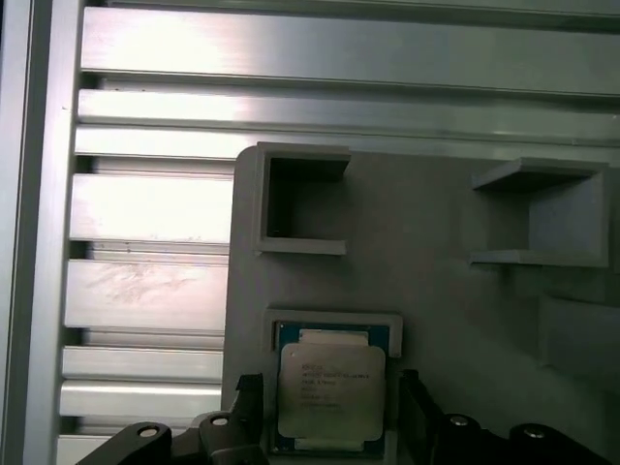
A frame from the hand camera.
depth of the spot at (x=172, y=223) 17.8 centimeters
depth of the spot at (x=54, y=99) 17.9 centimeters
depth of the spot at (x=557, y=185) 15.4 centimeters
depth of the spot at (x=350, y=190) 17.4 centimeters
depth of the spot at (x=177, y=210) 17.8 centimeters
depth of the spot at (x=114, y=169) 18.1 centimeters
